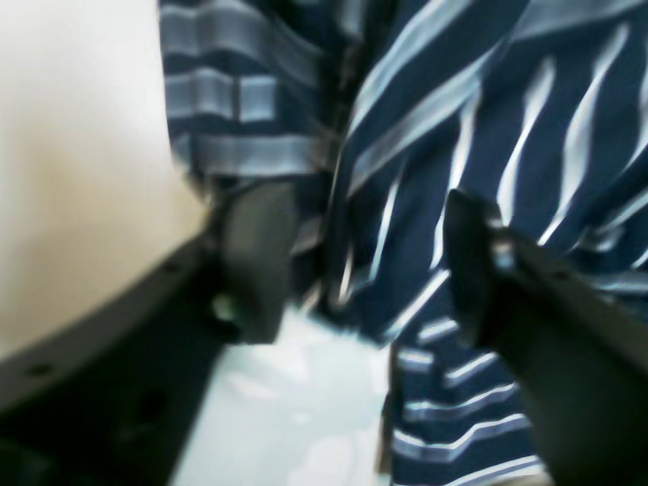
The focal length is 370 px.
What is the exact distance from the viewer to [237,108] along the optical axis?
0.582ft

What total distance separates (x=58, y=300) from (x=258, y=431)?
0.12m

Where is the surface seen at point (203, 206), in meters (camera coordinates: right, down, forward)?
(-0.057, -0.018, 0.186)

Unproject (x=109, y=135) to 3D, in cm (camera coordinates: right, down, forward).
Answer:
(-9.4, -4.8, 17.5)

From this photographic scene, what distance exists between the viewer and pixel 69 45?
0.553 feet

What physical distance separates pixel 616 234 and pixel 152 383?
0.26 m

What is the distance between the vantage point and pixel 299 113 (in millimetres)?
181

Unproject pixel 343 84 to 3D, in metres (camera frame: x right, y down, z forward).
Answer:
(0.010, -0.079, 0.184)

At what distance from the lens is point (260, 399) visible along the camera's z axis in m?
0.20

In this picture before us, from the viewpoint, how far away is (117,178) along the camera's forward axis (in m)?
0.18

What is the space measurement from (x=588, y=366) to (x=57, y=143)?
20.6 cm

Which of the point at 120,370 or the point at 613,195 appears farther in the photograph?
the point at 613,195

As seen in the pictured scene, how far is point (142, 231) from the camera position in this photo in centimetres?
18.3

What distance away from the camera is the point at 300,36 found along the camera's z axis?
179 millimetres

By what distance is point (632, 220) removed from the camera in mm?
215

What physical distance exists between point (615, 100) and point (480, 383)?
0.19m

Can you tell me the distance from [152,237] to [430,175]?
13.8cm

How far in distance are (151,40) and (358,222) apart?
123 millimetres

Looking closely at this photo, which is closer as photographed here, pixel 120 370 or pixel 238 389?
pixel 120 370

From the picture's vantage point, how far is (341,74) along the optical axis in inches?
7.22
